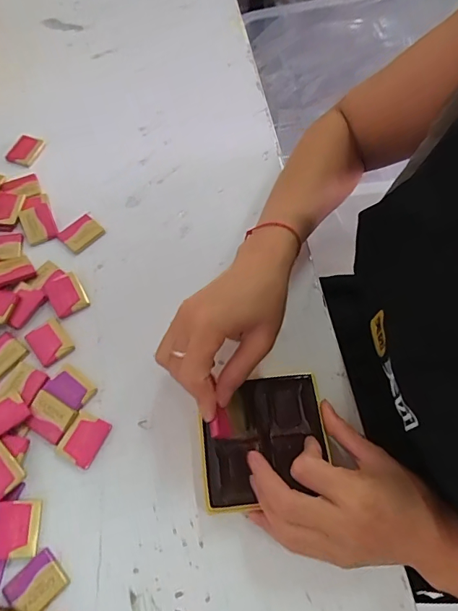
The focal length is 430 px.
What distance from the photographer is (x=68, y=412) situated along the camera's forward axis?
1.193 feet

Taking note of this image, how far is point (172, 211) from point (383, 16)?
2.122 ft

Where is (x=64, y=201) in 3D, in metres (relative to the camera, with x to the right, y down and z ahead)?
(-0.177, -0.112, 0.461)

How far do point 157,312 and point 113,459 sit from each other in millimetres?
137

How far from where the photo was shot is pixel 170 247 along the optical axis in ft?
1.460

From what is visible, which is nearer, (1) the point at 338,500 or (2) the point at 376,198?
(1) the point at 338,500

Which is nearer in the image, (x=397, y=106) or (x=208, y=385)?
(x=208, y=385)

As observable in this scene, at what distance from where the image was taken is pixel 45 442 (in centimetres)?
35.6

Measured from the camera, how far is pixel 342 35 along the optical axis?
0.780 m

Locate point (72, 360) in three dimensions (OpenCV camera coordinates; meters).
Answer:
(-0.142, 0.050, 0.389)

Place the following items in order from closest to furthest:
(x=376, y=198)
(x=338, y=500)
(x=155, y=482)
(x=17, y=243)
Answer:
(x=338, y=500) < (x=155, y=482) < (x=17, y=243) < (x=376, y=198)

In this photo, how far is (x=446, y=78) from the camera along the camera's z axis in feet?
1.151

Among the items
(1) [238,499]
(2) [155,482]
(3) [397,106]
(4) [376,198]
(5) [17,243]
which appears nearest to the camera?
(1) [238,499]

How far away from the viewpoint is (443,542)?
0.285 metres

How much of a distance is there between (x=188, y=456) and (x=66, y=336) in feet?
0.518

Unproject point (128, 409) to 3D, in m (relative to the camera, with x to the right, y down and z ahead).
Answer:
(-0.087, 0.090, 0.370)

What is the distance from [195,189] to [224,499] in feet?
1.045

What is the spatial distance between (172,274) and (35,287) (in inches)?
5.23

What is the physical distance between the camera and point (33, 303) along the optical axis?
0.409 meters

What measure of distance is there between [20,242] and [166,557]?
13.02 inches

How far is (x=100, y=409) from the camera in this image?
370mm

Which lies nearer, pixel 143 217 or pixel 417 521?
pixel 417 521

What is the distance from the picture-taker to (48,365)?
0.388 meters
